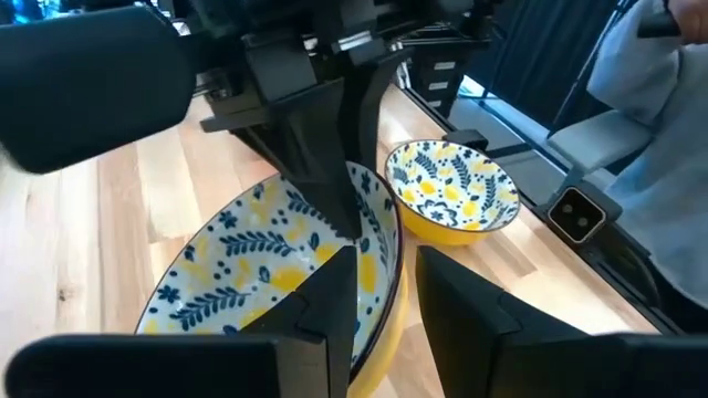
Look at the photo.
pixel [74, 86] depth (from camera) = 7 cm
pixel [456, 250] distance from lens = 33 cm
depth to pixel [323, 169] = 14 cm
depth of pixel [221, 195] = 34 cm
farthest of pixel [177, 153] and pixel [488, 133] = Pixel [488, 133]
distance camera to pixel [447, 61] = 69 cm
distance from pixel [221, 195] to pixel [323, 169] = 23 cm
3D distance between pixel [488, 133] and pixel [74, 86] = 231 cm
